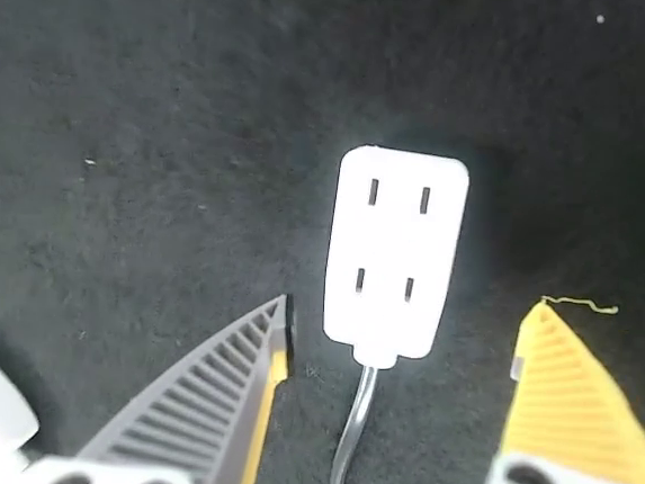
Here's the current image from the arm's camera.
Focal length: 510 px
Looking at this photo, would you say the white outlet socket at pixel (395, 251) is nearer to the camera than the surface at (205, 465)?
nope

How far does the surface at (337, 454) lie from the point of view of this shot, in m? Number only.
0.183

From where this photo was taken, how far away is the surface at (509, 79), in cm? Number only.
14.3

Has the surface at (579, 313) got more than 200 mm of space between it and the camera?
nope

